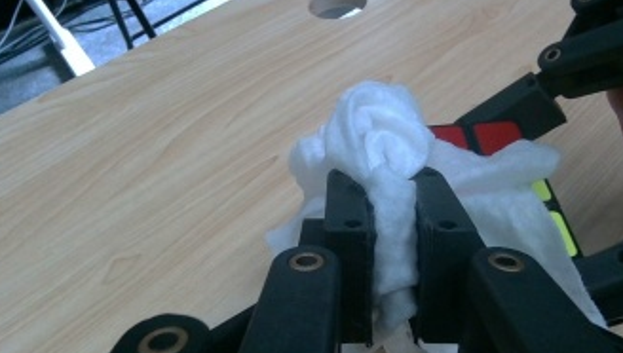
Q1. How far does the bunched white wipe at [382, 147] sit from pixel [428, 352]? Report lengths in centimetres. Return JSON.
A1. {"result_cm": 4.7}

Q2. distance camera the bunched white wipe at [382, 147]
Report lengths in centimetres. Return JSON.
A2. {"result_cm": 9.7}

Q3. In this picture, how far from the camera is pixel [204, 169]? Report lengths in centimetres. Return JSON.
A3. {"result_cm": 25.4}

